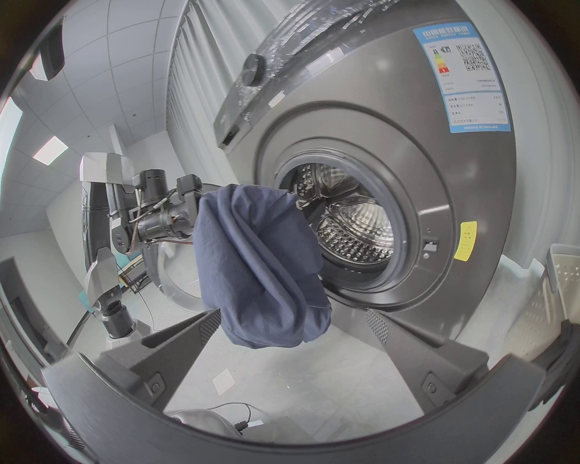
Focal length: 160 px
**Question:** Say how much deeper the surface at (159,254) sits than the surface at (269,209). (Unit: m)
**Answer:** 0.177m

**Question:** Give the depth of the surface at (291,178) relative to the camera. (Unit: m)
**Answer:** 0.363m

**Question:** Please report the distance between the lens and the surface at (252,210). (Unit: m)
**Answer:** 0.200m

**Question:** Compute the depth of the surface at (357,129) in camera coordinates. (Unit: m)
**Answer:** 0.166m

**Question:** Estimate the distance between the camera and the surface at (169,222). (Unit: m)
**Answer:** 0.212m

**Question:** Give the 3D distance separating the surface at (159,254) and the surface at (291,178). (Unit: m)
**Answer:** 0.453m

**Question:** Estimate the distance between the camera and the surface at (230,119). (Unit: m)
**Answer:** 0.313m

